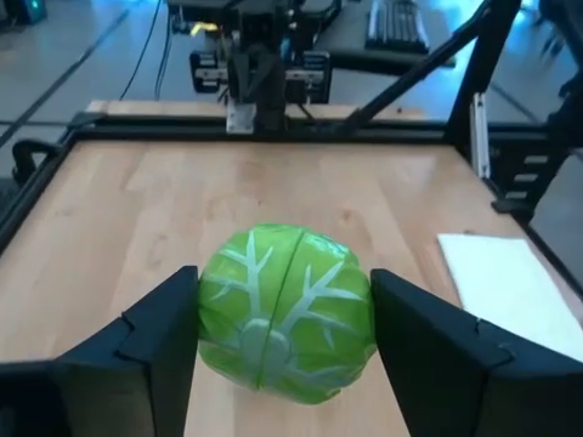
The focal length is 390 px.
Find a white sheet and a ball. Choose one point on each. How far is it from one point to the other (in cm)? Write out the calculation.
White sheet: pixel (507, 289), depth ≈ 47.5 cm
Ball: pixel (286, 308), depth ≈ 9.1 cm
Difference in the image plane ≈ 30.3 cm
Depth difference = 47.5 - 9.1 = 38.4 cm
Straight-line distance = √(difference in the image plane² + depth difference²) = √(30.3² + 38.4²) = 48.9 cm
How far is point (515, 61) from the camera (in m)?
3.709
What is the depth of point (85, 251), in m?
0.513
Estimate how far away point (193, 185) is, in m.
0.640
